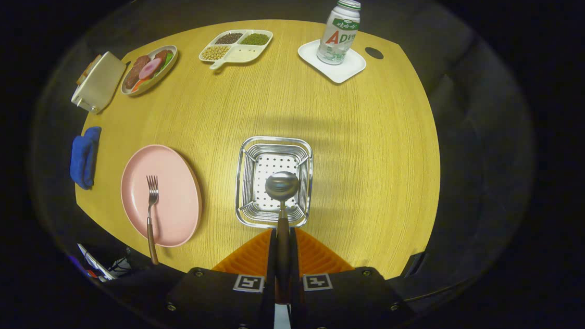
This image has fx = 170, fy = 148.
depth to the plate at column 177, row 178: 243 mm.
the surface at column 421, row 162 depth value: 278 mm.
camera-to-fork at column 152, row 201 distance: 230 mm.
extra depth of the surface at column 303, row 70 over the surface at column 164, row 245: 99 mm.
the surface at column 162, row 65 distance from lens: 253 mm.
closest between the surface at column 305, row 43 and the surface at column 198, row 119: The surface at column 198, row 119.
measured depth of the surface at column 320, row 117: 283 mm.
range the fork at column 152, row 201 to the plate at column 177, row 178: 88 mm.
